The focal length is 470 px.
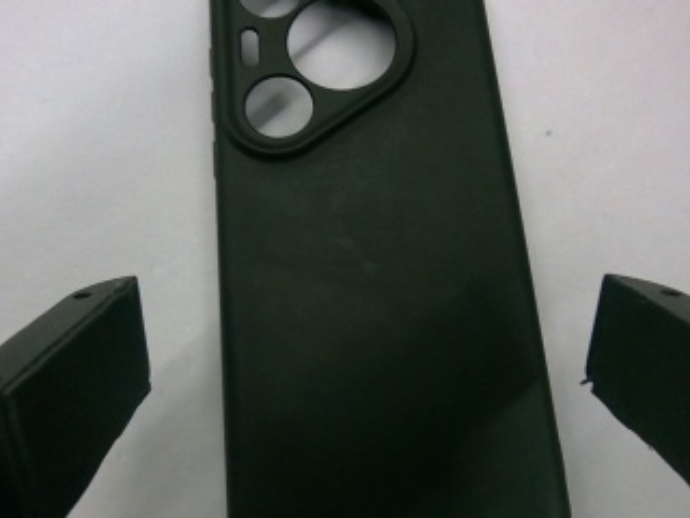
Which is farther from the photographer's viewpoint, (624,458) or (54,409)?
(624,458)

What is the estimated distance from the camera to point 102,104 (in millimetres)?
134

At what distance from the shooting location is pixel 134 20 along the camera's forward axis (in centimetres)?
14.1

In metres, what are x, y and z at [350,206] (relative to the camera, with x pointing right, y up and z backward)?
(0.001, 0.014, -0.123)

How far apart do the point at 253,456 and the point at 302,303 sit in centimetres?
3.8

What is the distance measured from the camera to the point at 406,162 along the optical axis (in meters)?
0.126

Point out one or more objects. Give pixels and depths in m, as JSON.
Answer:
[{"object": "case", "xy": [380, 314], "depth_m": 0.117}]

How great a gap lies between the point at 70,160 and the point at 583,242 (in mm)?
146

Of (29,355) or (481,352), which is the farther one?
(481,352)

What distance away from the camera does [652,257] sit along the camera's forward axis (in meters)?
0.131

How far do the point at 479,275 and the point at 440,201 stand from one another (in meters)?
0.022

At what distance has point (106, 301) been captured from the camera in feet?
0.245

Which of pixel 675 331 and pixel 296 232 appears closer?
pixel 675 331

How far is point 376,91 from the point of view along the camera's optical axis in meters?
0.129

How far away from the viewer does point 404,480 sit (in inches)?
4.29

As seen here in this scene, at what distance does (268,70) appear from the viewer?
130 mm

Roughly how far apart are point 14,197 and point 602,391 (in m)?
0.152

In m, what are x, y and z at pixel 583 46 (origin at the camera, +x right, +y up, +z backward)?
(0.073, 0.065, -0.145)
